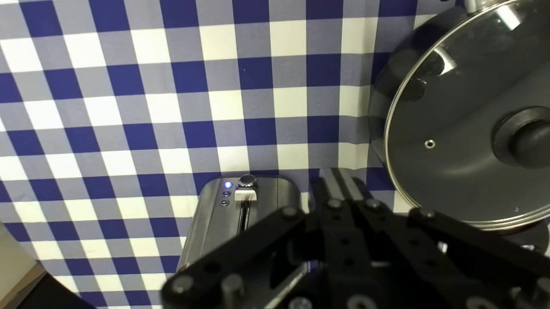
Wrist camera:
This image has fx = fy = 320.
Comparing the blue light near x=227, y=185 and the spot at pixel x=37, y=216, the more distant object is the spot at pixel x=37, y=216.
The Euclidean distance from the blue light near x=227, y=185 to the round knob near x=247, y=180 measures 3.2 centimetres.
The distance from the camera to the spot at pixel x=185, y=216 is 50.9 centimetres.
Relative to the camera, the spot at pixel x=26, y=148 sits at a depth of 46.6 centimetres.
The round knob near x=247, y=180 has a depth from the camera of 41.6 centimetres.
